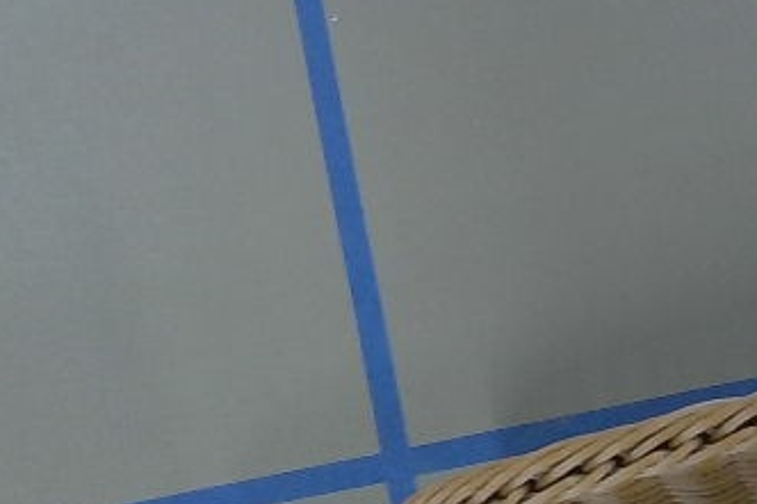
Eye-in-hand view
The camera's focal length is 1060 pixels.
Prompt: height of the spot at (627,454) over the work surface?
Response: 65 millimetres

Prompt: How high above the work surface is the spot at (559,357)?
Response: 0 millimetres

